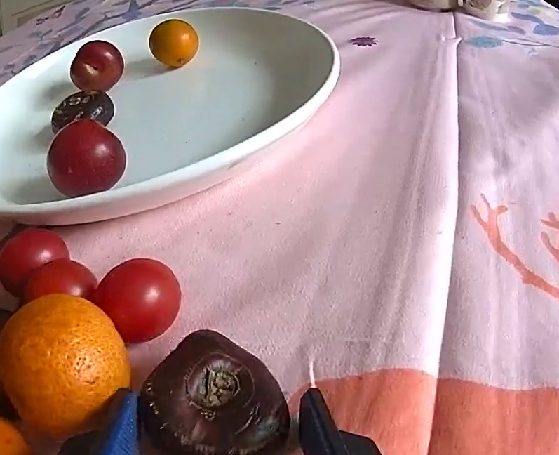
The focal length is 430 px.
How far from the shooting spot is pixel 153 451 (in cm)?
11.5

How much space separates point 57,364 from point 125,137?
0.596 ft

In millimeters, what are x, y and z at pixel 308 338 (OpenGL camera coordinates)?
(10, -37, -144)

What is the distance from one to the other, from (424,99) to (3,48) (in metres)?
0.606

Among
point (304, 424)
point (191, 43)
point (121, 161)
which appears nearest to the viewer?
point (304, 424)

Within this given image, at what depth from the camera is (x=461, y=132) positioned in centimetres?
23.1

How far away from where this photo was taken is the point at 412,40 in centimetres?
34.4

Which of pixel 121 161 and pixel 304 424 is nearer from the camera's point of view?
pixel 304 424

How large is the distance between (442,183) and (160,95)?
0.193 metres

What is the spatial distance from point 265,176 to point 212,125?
5.6cm

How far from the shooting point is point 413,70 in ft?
0.969

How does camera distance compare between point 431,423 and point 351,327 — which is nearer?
point 431,423

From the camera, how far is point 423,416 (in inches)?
4.67

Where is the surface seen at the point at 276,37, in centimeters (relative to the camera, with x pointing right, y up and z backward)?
(0.1, 14.0, -29.7)

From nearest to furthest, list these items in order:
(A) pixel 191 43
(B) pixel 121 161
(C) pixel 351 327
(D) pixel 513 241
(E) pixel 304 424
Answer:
(E) pixel 304 424 → (C) pixel 351 327 → (D) pixel 513 241 → (B) pixel 121 161 → (A) pixel 191 43

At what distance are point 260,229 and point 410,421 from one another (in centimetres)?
10.3

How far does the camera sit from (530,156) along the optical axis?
0.210 metres

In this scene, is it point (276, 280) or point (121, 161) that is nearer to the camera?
point (276, 280)

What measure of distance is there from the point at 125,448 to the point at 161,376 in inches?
1.01

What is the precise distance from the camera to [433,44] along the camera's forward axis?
337mm

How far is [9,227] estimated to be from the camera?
0.674 feet

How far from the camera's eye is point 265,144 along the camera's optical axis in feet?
0.593

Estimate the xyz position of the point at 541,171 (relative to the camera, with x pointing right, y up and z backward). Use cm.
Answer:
(14.1, 3.4, -20.1)
